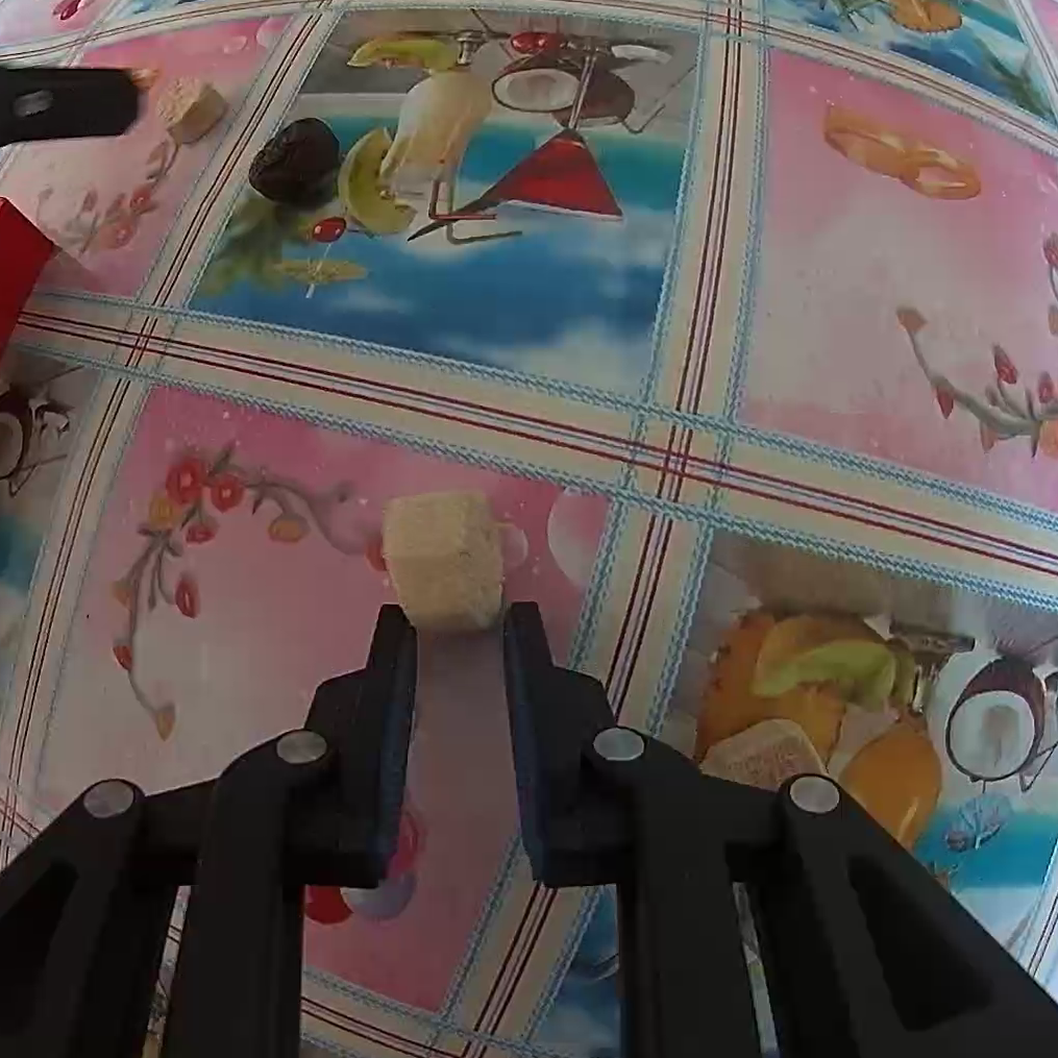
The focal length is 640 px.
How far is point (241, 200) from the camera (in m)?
0.173
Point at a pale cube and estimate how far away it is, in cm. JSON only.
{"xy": [443, 560], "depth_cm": 11.0}
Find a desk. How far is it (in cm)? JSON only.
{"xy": [926, 295], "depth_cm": 12.9}
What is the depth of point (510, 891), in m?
0.113
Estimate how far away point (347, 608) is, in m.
0.136
